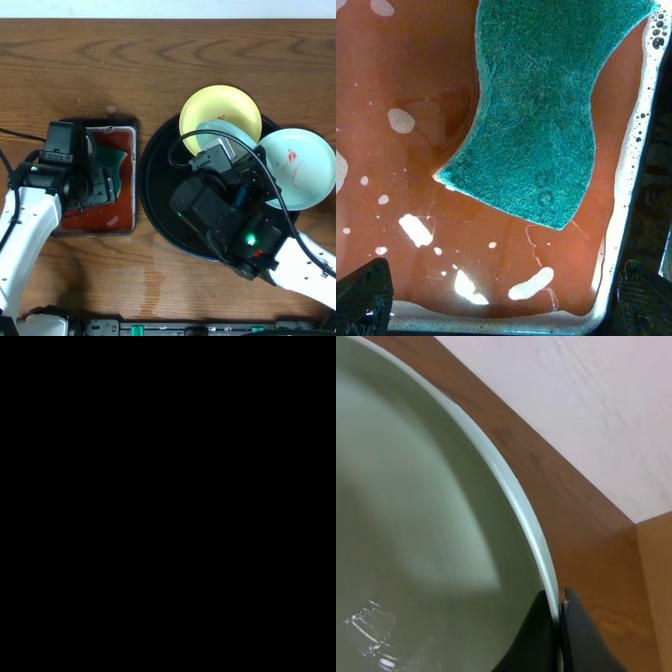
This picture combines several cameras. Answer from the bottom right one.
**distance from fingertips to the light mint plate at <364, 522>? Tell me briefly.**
roughly 90 millimeters

